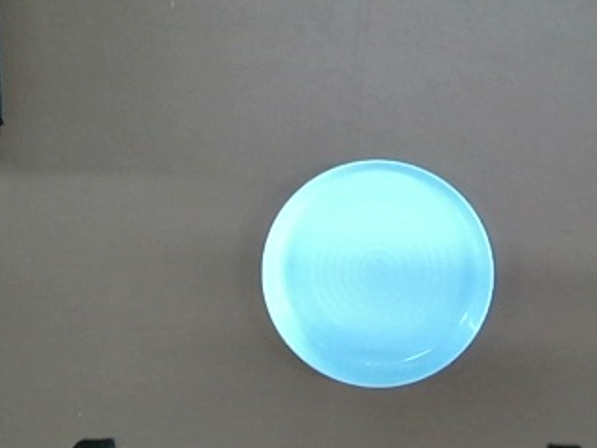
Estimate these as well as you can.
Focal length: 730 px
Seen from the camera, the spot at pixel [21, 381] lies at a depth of 659mm.
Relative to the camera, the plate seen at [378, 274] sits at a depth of 594mm.
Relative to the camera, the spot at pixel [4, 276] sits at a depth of 648mm.
